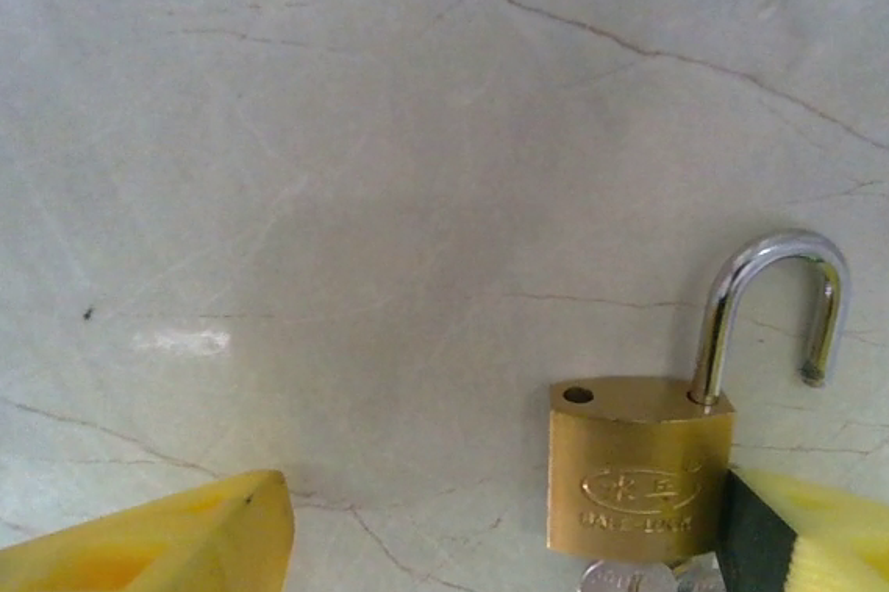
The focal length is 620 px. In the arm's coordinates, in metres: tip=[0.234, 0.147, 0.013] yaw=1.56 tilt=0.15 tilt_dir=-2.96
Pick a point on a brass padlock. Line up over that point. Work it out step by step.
Brass padlock: pixel (636, 444)
Where the gripper would land: (503, 484)
Gap right in the picture: about 0.019 m
Gap up in the picture: about 0.013 m
Picture right, in the arm's axes = (cos(yaw), sin(yaw)) = (cos(1.56), sin(1.56)) = (0.011, 1.000)
Picture up, in the arm's axes = (-sin(yaw), cos(yaw)) = (-1.000, 0.011)
Move = gap right * picture right + gap up * picture up = 0.019 * (0.011, 1.000) + 0.013 * (-1.000, 0.011) = (-0.013, 0.019) m
Goal = tip + move = (0.234, 0.147) + (-0.013, 0.019) = (0.221, 0.166) m
Length of the move = sqrt((-0.013)^2 + 0.019^2) = 0.023 m
Lined up before the move (within 0.02 m)? 0.023 >= 0.02, so no
